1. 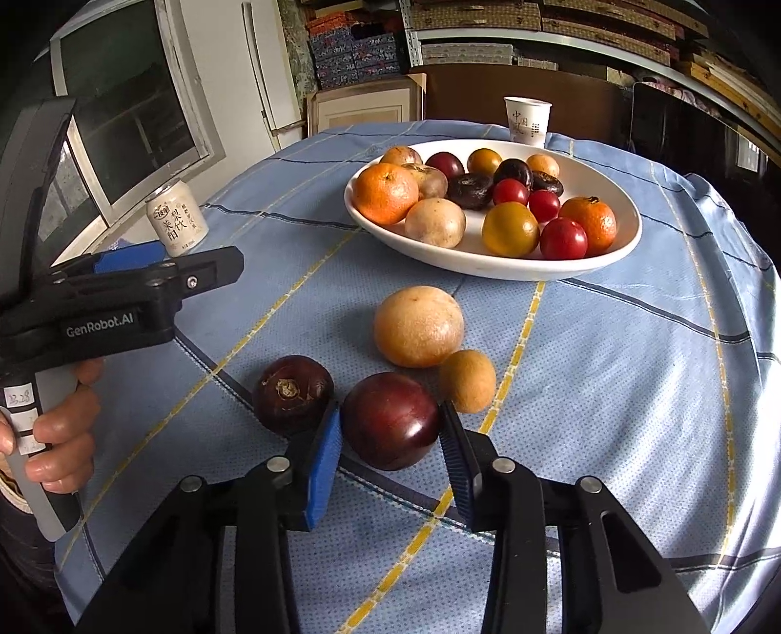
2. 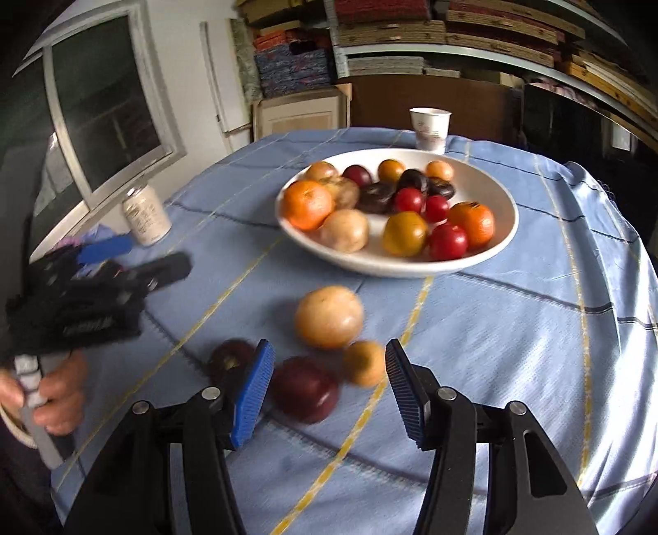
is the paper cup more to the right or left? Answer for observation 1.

Right.

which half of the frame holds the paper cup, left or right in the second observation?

Right.

